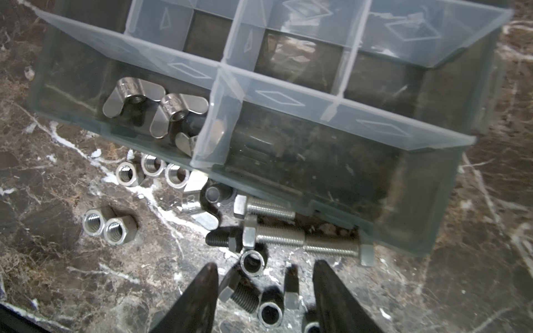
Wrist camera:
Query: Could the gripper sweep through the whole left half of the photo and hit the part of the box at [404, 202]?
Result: no
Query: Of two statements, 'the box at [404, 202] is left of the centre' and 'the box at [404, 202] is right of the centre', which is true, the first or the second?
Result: the second
